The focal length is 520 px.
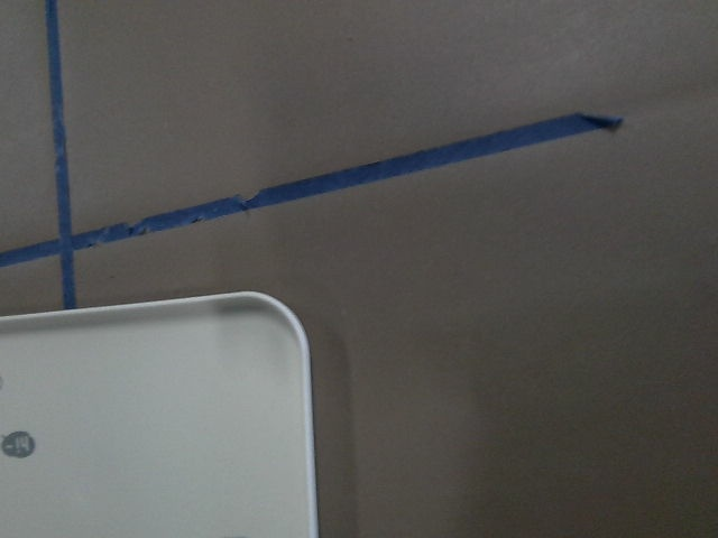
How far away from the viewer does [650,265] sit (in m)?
0.229

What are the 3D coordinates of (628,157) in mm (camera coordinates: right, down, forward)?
(122, -50, 236)

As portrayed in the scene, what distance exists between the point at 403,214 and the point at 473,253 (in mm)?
41

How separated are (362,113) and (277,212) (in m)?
0.071

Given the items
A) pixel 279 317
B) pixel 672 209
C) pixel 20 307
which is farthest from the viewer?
pixel 20 307

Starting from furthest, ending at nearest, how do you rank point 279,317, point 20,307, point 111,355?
point 20,307 → point 111,355 → point 279,317

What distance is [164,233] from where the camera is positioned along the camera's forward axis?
310mm

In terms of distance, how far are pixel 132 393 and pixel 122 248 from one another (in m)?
0.088

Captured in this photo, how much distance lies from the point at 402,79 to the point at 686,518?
0.241m

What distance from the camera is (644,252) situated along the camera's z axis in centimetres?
23.0

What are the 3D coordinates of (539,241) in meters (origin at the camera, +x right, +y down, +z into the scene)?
(0.084, -0.012, 0.245)

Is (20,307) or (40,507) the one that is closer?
(40,507)

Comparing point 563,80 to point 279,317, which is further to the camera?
point 279,317

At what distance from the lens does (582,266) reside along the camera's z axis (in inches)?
9.36

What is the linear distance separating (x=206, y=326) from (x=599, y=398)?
0.670 feet

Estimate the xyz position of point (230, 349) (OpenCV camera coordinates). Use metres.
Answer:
(-0.072, 0.045, 0.287)

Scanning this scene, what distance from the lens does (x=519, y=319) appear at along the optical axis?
0.802 ft

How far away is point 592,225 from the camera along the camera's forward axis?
0.238 m

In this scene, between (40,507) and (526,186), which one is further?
(40,507)

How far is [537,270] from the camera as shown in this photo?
0.244 meters

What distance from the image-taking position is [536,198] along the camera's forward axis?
0.247 m

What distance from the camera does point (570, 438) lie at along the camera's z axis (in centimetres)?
23.4

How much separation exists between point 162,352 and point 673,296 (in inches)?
10.42
